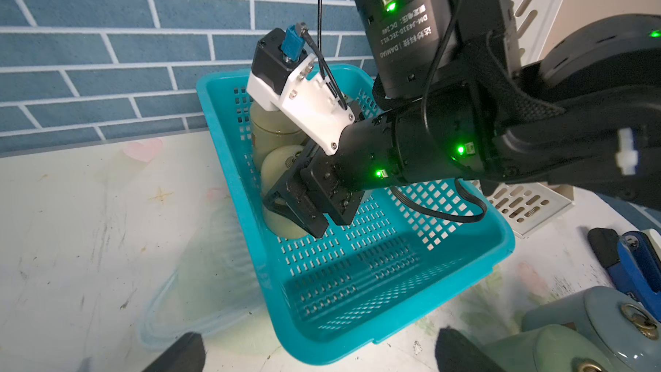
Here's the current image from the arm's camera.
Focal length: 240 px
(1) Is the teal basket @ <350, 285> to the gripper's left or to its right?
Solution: right
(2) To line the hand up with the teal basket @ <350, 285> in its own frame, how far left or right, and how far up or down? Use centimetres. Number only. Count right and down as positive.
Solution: 3.8, 14.5
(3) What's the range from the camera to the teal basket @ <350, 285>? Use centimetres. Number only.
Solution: 30.6
